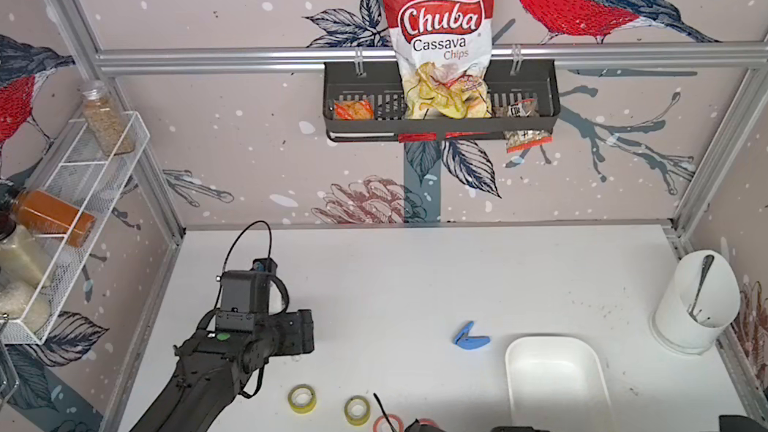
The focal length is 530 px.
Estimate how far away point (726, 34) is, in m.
0.95
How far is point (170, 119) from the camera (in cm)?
107.0
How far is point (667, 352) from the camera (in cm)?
100.5
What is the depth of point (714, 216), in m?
1.18
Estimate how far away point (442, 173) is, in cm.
119.3
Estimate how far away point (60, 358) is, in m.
0.88
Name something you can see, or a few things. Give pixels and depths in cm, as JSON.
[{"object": "white wire spice rack", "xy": [69, 206], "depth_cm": 74.9}, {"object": "glass grain spice jar", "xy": [108, 128], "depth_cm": 86.6}, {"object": "Chuba cassava chips bag", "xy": [439, 21], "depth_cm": 81.7}, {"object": "white utensil holder cup", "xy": [697, 304], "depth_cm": 97.6}, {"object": "orange spice bottle", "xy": [50, 214], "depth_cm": 73.1}]
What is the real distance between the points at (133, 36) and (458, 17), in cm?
56.2
